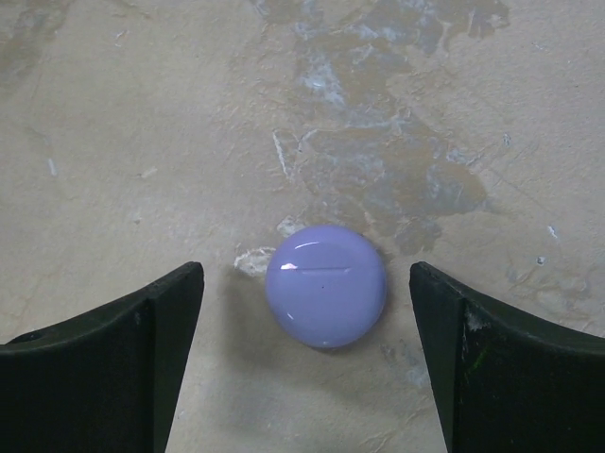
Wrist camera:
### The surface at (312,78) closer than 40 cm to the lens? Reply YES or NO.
YES

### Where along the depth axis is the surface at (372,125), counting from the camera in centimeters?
16.8

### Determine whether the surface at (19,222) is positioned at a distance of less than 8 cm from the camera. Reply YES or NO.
NO

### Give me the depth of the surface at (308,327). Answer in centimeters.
14.3

